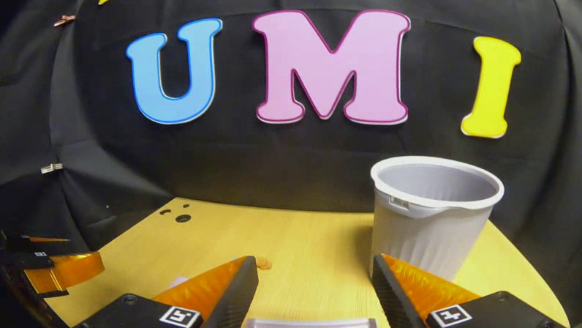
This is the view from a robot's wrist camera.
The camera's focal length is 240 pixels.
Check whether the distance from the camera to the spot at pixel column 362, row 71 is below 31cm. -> no
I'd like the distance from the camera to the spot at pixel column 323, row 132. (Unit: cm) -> 60.3
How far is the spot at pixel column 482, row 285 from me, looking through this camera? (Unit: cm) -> 30.3
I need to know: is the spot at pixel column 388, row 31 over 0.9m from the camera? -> no
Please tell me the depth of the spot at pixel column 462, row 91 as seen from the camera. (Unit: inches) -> 18.5
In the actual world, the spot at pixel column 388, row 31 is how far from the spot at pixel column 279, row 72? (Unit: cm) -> 29.8
